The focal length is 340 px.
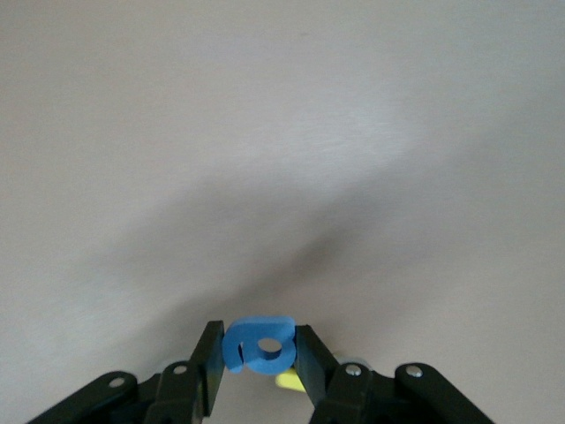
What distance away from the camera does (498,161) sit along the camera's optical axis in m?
0.200

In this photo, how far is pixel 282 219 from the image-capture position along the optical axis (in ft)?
0.670

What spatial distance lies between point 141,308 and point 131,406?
11.3 cm

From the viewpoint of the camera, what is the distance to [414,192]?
20.2 cm

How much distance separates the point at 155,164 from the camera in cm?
20.4

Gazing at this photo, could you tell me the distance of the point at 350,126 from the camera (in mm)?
200

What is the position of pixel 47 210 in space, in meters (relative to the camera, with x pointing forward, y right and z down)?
(0.207, -0.145, -0.002)

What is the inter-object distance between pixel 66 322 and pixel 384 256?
0.200 meters

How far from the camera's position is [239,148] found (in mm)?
202

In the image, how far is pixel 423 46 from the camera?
0.647ft

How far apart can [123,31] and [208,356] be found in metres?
0.189

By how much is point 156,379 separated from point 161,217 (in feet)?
0.353

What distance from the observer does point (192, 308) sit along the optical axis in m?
0.208

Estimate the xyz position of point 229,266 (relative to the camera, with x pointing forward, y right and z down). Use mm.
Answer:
(206, -33, 32)

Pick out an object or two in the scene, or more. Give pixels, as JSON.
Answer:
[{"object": "small blue letter", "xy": [258, 345]}]
